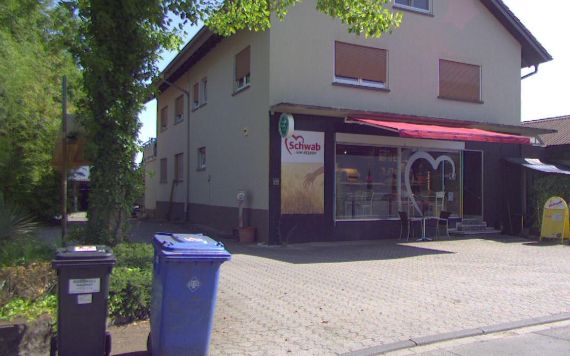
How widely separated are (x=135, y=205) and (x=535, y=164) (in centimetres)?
2723

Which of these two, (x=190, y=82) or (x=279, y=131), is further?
(x=190, y=82)

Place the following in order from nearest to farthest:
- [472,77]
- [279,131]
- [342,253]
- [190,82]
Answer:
[342,253]
[279,131]
[472,77]
[190,82]

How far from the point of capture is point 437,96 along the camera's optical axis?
641 inches

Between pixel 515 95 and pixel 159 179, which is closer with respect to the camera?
pixel 515 95

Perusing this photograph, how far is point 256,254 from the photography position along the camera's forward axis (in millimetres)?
11441

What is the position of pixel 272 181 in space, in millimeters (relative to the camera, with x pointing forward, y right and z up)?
(13782, -342, -104)

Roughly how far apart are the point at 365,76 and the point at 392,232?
4.71 metres

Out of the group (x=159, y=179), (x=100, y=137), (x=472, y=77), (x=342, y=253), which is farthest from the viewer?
(x=159, y=179)

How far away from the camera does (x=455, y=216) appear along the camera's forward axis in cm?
1649

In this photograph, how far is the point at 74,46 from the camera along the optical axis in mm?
6858

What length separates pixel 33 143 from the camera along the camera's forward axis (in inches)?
701

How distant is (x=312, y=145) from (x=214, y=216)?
17.9 ft

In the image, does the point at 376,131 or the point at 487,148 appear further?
the point at 487,148

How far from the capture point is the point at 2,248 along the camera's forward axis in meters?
6.53

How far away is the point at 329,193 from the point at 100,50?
28.1ft

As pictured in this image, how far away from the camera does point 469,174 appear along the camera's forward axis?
17.4 meters

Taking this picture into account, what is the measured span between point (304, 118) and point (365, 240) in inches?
147

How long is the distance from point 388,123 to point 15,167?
43.1 feet

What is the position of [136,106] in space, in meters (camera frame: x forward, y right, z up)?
(7.79, -2.25, 1.04)

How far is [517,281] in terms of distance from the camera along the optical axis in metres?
8.52

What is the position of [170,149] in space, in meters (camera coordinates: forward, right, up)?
(24.77, -5.53, 1.32)

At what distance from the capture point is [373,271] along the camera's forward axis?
940 centimetres
